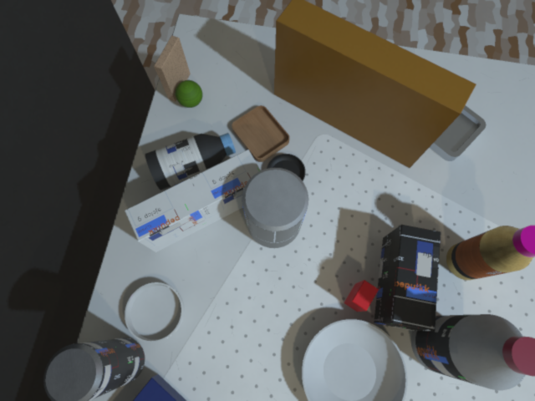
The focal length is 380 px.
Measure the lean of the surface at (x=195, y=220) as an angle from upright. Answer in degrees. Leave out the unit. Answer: 0
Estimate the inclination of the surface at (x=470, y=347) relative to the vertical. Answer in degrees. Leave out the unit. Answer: 31
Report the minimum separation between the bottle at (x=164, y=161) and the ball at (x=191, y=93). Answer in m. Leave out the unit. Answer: 0.056
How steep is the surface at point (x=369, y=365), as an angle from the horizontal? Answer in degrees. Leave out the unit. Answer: 0
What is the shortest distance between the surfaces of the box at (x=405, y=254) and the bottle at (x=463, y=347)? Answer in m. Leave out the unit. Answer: 0.004
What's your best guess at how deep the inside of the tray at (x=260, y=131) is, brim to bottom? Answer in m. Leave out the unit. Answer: 0.009
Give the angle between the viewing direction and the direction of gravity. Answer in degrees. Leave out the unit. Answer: 18
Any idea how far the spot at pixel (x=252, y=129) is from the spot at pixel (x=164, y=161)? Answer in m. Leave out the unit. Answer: 0.144
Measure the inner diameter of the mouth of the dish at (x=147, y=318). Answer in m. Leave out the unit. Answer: 0.068
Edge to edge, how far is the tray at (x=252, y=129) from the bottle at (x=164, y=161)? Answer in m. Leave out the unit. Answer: 0.016
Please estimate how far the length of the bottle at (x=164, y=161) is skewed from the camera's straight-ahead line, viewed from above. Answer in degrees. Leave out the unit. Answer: 67
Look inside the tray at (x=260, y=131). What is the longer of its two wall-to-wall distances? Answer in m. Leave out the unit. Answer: 0.070
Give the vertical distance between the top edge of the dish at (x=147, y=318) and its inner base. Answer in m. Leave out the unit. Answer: 0.014
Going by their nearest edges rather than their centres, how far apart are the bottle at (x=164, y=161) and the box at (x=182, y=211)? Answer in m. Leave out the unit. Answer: 0.018
